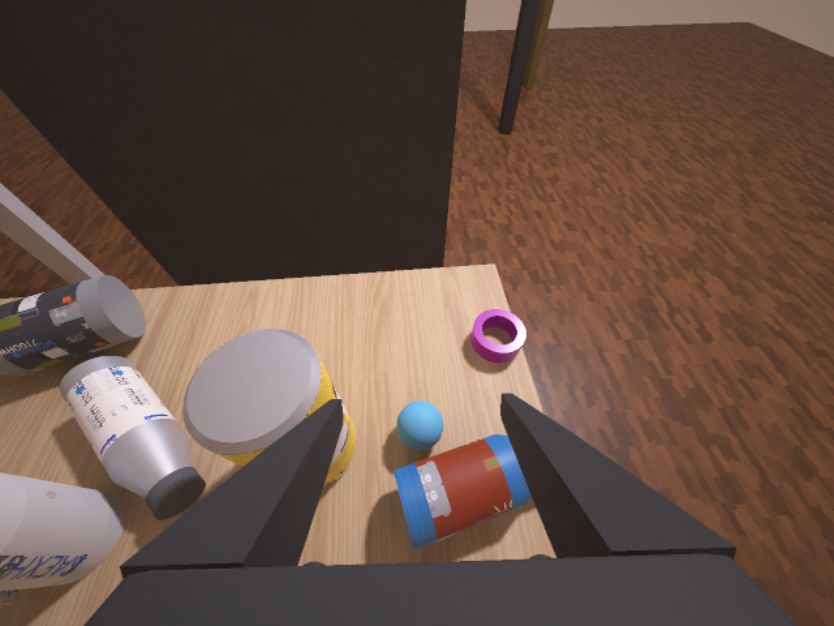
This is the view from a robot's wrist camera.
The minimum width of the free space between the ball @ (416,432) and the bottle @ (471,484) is 0.8 cm.
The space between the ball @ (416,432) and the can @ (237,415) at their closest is 3.3 cm.
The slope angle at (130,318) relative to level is 90 deg.
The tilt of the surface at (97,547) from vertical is 1 deg.
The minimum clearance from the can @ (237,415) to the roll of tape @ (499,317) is 12.6 cm.
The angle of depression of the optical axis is 54 deg.
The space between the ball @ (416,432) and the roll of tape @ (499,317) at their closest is 7.1 cm.
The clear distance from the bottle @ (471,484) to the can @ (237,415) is 3.5 cm.
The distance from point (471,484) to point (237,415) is 13.8 cm.
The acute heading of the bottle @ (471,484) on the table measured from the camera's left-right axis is 18 deg.
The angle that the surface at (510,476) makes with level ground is 17 deg.
